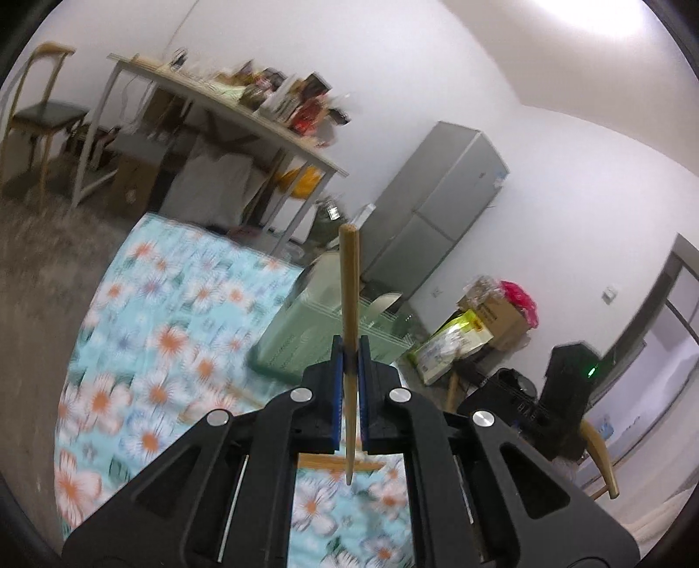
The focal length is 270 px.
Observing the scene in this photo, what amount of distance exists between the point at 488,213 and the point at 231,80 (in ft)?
7.94

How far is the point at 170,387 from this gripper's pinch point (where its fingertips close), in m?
0.22

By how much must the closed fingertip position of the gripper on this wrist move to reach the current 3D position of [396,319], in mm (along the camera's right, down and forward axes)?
(69, 27, 267)

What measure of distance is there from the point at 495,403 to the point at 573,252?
2.07m

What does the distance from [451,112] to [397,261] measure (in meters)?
1.62

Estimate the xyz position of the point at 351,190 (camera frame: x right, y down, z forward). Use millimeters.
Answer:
(3, -820, 2425)

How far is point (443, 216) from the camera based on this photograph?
2120 millimetres

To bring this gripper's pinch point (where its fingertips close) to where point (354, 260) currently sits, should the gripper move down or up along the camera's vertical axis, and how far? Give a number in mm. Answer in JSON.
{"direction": "up", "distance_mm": 41}

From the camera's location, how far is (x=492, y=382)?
214mm

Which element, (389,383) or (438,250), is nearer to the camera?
(389,383)

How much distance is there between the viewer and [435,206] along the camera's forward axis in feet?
6.71

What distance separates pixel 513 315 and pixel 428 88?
6.935 feet

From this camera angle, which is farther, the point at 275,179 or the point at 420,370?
the point at 275,179

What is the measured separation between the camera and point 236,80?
1327 mm

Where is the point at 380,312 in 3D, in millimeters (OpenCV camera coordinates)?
(40, 46, 357)

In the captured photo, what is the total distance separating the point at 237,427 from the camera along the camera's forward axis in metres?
0.07

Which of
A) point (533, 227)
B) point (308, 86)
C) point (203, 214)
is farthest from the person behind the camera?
point (533, 227)

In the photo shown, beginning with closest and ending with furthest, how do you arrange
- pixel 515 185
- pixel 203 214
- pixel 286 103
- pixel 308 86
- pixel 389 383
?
pixel 389 383, pixel 286 103, pixel 203 214, pixel 308 86, pixel 515 185

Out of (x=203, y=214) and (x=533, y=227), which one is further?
(x=533, y=227)

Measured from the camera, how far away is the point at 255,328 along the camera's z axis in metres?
0.39

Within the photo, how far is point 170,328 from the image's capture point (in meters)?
0.27

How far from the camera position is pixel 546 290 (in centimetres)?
163.3

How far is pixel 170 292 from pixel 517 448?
0.40 metres

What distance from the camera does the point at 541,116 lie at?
2.01m

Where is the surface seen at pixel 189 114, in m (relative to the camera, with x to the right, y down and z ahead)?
(-1.220, -1.238, 1.478)

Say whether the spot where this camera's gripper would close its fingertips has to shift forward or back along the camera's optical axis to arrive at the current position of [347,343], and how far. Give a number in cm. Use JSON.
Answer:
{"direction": "back", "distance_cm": 2.4}

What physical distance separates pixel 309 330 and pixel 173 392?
0.578ft
